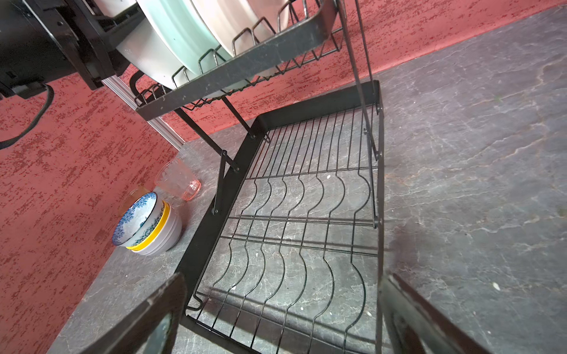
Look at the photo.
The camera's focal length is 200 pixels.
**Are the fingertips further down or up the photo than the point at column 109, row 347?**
up

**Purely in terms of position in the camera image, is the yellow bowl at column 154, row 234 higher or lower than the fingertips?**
higher

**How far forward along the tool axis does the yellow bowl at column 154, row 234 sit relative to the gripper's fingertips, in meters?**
0.252 m

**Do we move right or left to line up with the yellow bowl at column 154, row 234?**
left

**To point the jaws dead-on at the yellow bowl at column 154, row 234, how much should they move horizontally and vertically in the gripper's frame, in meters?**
left: 0.252 m, down: 0.202 m

